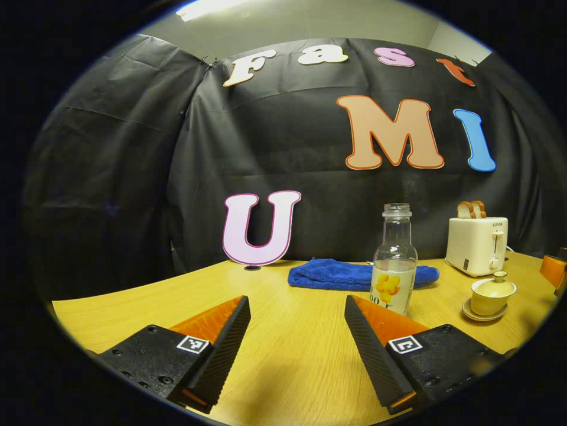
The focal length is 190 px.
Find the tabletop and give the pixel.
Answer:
(287, 361)

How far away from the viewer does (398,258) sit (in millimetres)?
198

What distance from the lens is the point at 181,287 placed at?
1.315 feet

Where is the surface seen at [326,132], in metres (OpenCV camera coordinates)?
(0.155, -0.339, 0.633)

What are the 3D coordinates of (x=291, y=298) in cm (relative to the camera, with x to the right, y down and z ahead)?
(1.3, 20.4, 36.3)

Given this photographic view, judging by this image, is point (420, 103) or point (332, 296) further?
point (420, 103)

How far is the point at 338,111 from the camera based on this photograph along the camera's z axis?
60.6cm

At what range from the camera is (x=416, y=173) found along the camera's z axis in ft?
1.78

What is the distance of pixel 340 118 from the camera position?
606 mm

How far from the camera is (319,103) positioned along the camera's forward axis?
62.9cm

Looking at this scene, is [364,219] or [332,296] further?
[364,219]

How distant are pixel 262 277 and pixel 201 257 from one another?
35.8 centimetres

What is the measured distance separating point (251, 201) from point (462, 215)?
0.80 meters

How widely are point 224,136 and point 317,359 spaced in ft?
3.03

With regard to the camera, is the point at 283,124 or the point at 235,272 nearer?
the point at 235,272

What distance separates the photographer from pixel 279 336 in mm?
219

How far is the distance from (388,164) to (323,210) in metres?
0.31

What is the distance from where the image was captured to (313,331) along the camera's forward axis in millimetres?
228
